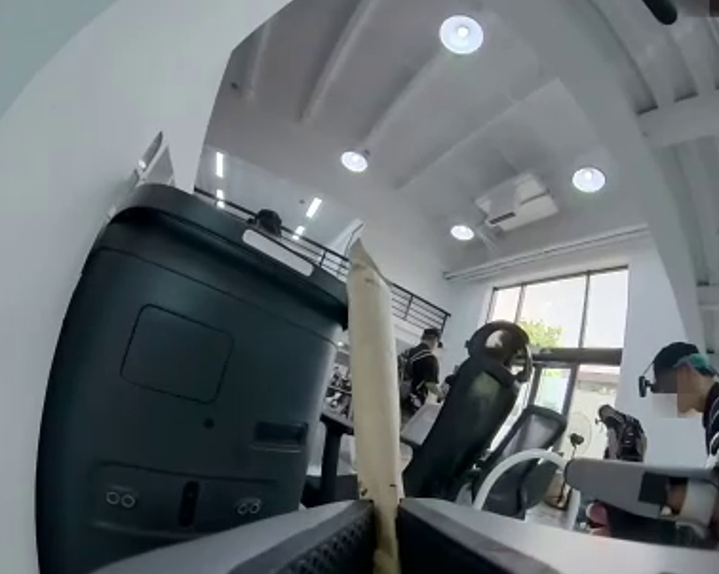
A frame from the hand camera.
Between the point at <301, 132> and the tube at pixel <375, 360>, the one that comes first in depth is the tube at pixel <375, 360>.
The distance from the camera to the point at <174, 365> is 0.39 metres.
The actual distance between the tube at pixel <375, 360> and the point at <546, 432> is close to 1.32 metres.
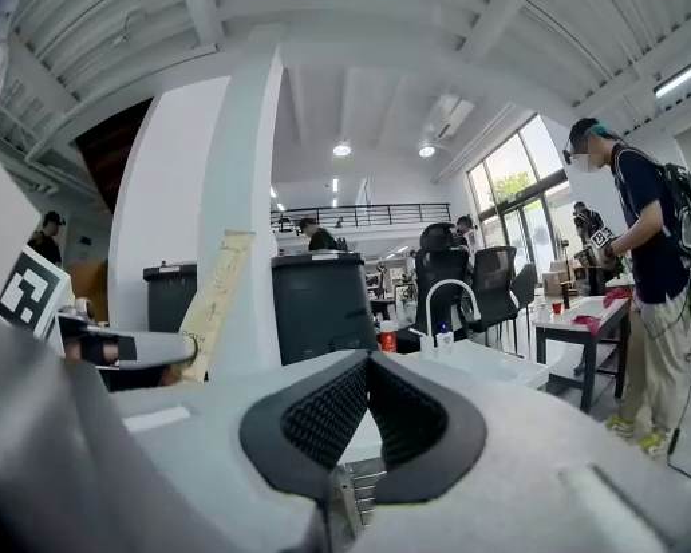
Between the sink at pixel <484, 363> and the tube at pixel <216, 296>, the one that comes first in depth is the tube.
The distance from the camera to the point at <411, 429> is 0.08 metres.
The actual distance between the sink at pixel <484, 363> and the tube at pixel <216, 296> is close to 0.85 metres.
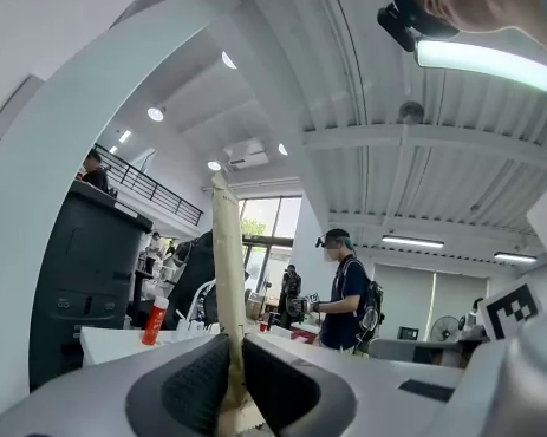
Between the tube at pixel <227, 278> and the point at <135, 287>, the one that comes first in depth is the tube at pixel <227, 278>.
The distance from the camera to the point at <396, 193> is 2.44 metres.
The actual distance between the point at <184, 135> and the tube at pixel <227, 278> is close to 6.66 metres.
